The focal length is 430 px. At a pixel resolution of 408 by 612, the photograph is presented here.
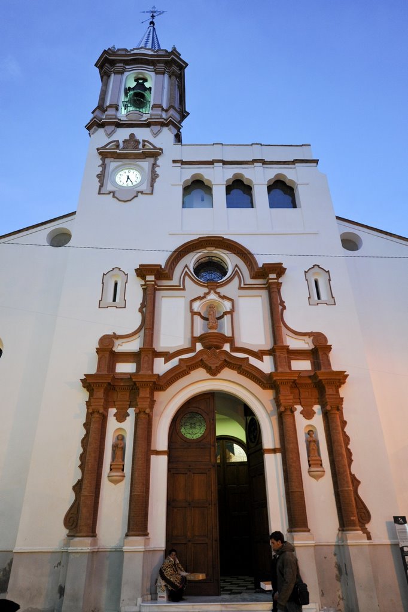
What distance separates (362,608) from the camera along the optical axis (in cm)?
859

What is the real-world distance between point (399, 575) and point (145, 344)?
24.9 feet

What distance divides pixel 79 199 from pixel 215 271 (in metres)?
5.13

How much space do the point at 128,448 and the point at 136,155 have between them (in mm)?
10005

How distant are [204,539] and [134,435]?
2866mm

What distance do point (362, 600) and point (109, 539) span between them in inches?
210

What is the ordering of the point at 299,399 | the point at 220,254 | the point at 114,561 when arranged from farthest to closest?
the point at 220,254
the point at 299,399
the point at 114,561

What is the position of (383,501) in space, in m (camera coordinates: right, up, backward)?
(4.01, -4.37, -9.72)

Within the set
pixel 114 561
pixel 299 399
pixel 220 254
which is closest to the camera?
pixel 114 561

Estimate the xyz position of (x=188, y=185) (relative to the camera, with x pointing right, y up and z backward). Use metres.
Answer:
(-0.53, 4.15, -14.96)

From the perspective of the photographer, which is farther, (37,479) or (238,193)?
(238,193)

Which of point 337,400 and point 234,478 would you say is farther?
point 234,478

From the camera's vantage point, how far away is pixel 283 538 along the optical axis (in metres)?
5.59

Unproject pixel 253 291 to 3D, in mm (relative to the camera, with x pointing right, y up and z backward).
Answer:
(1424, 423, -12531)

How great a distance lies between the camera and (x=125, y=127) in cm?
1614

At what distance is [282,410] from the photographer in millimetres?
10477

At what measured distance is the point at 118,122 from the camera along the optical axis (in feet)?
52.7

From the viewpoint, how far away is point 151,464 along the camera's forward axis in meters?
10.2

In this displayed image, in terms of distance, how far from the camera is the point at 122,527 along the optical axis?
9547 mm

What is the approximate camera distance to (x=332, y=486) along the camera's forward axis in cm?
991

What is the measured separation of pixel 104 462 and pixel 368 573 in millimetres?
6108

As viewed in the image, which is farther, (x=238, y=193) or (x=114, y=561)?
(x=238, y=193)

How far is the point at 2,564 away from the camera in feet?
31.6
